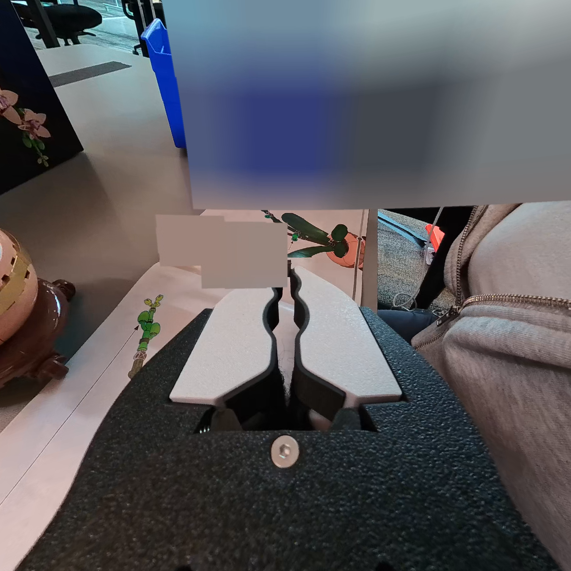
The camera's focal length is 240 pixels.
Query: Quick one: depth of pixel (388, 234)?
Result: 1.485 metres
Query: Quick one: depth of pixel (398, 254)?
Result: 1.373 metres
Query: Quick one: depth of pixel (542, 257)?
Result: 0.164 metres
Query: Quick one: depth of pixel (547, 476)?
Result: 0.117 metres
